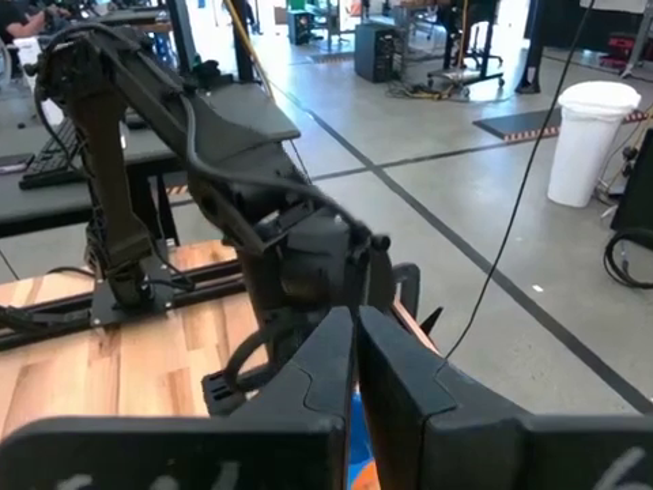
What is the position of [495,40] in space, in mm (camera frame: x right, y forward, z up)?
(2007, 5266, 2431)

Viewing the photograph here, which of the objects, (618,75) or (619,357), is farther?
(618,75)

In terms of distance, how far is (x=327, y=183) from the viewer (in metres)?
3.029

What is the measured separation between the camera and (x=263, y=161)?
0.340 meters

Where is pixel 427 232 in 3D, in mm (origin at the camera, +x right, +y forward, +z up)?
(569, 2508, 73)

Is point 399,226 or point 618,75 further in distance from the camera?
point 618,75

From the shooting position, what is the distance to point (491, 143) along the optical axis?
3.545m

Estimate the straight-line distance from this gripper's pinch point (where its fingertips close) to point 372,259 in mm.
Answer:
205

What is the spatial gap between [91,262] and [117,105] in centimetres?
26.6

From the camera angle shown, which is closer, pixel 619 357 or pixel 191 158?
pixel 191 158

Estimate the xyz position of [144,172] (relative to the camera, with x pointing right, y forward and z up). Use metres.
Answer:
(-0.365, 0.874, 0.146)

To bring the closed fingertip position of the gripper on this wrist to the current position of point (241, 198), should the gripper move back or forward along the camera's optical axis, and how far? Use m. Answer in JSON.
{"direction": "forward", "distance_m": 0.211}

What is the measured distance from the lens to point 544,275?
215.7cm

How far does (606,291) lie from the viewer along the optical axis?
6.690 feet

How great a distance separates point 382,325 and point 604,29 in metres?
6.723

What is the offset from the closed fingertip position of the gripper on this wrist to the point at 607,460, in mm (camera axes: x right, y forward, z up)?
(16, -73, 1)

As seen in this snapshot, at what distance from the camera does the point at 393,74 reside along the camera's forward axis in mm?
5122

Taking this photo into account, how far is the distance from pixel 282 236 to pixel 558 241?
2.429 metres

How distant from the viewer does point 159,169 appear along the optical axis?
882mm

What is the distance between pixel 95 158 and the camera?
502 mm

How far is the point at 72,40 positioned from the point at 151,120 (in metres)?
0.120

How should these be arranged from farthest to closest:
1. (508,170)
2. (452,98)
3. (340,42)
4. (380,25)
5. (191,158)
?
(340,42), (380,25), (452,98), (508,170), (191,158)

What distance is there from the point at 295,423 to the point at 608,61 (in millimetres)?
6623

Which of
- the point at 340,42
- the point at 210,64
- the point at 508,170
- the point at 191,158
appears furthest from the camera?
the point at 340,42

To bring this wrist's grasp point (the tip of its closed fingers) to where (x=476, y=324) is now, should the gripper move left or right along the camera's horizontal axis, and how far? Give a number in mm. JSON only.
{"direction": "right", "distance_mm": 635}

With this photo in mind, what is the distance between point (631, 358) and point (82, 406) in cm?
190.9

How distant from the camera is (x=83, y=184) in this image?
0.942m
